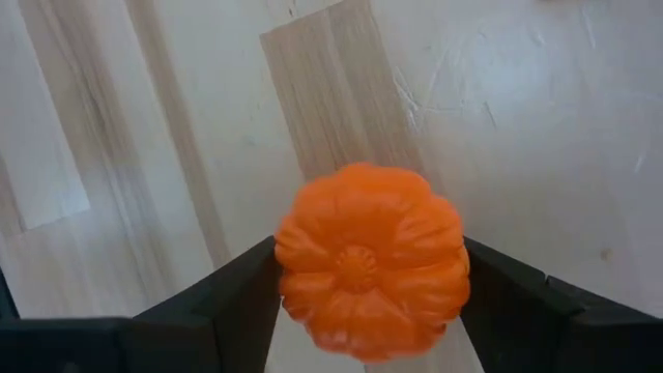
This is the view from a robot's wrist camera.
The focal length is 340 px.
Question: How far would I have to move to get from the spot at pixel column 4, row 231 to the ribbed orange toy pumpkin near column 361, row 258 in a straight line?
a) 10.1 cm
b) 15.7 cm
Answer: b

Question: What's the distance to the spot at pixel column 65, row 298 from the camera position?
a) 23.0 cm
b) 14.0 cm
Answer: b

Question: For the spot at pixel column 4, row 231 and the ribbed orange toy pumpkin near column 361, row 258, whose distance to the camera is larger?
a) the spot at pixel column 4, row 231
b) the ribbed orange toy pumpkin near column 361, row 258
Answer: a

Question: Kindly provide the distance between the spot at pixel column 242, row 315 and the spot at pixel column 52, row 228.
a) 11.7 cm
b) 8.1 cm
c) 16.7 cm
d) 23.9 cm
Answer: a

